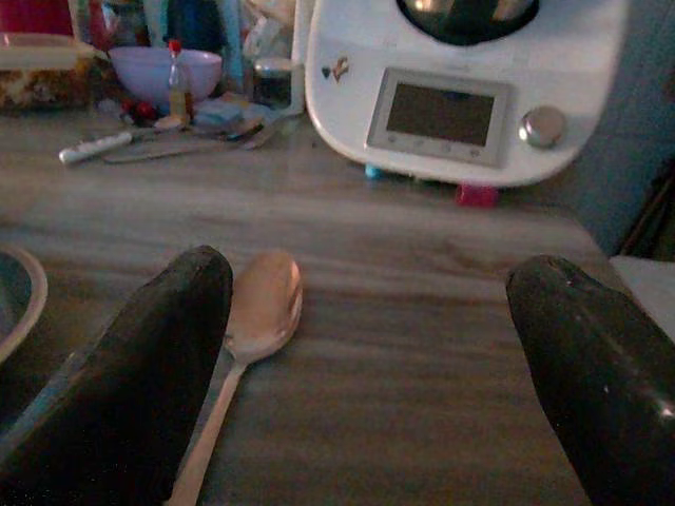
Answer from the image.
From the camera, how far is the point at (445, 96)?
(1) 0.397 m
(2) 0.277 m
(1)
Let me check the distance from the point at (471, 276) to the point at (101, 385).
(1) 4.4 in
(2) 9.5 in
(2)
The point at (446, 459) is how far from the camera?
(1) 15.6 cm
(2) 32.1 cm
(1)
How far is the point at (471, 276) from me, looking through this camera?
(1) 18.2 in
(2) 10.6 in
(2)
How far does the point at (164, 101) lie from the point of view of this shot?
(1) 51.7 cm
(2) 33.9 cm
(1)
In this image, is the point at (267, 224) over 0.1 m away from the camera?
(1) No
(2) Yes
(2)
